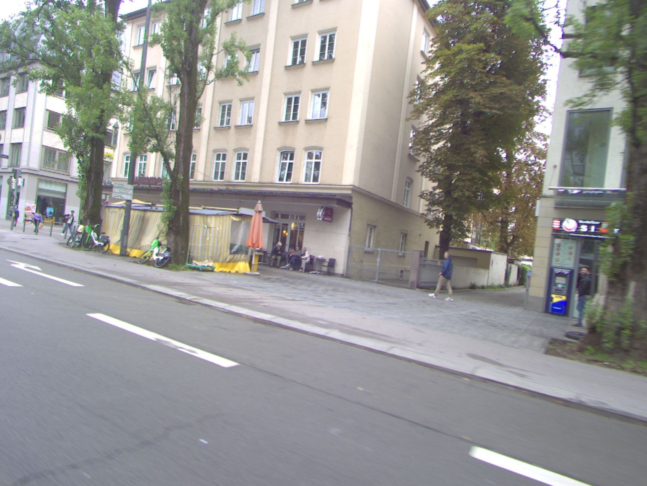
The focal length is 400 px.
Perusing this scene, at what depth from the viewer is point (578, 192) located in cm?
1429

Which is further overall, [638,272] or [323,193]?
[323,193]

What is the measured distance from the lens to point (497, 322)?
10.9m

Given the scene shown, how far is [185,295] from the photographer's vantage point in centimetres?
989

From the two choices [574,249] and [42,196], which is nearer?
[574,249]

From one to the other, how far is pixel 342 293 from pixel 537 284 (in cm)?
749

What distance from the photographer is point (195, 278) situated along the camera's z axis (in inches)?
501

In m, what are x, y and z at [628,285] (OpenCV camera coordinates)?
(6.08, 0.81, 7.85)

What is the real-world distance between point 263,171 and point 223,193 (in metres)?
2.44

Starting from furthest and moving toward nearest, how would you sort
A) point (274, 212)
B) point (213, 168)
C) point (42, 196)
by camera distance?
point (42, 196) → point (213, 168) → point (274, 212)

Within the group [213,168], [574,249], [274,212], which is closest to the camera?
[574,249]

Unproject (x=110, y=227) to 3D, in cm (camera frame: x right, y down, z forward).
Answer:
(-1000, -68, 1921)

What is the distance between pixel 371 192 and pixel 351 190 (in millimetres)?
2005

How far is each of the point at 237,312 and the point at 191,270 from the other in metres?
6.55

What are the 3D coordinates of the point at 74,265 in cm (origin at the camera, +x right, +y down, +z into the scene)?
(-785, 67, 1289)

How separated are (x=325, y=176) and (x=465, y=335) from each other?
13024 mm

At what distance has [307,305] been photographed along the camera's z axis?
10.1m

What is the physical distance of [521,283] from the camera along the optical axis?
41132mm

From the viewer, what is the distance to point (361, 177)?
1991 centimetres

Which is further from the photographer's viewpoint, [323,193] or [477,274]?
[477,274]

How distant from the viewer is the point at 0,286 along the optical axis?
7.98 metres

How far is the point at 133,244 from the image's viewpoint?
17.6 meters

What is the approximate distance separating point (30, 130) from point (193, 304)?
132 feet
